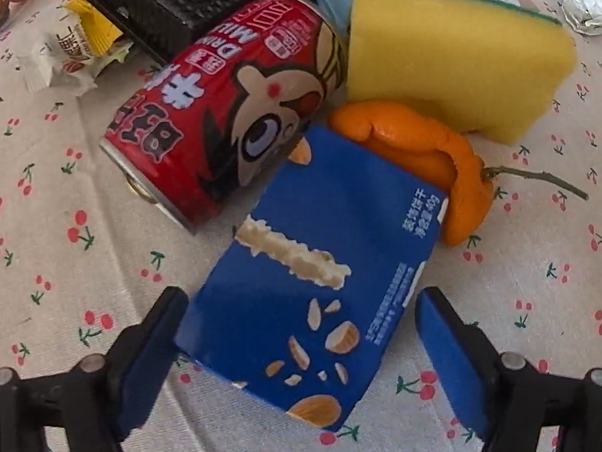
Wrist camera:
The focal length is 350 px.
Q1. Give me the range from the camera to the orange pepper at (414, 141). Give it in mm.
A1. About 116 mm.

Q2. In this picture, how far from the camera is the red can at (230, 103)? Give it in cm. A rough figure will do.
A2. About 10 cm.

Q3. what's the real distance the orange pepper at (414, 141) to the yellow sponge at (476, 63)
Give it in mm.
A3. About 37 mm.

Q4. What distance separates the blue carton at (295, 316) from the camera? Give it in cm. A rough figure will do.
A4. About 10 cm.

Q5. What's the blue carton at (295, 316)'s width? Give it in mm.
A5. About 58 mm.

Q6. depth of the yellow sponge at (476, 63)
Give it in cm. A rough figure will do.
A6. About 10 cm.

